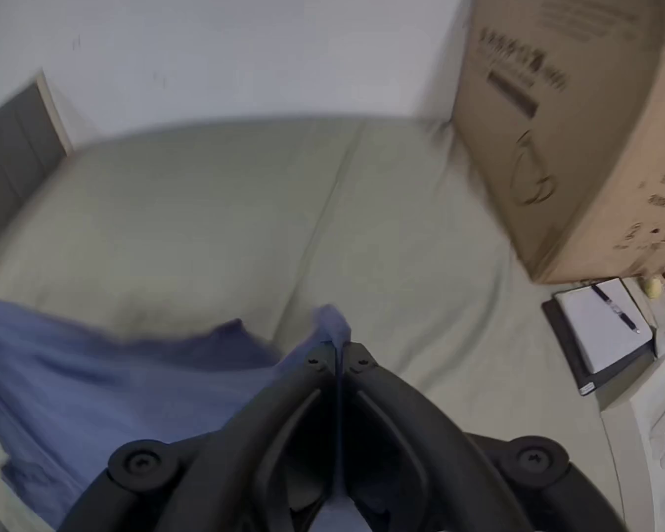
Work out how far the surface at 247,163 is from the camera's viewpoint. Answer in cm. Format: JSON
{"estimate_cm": 60.1}
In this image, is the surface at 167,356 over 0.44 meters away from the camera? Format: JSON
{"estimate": false}
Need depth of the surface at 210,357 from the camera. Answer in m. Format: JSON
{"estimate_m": 0.330}
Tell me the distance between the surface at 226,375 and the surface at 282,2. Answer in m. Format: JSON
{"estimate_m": 0.826}
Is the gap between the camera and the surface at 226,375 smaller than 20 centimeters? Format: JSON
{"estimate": false}
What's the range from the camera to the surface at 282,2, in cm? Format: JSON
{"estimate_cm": 49.8}
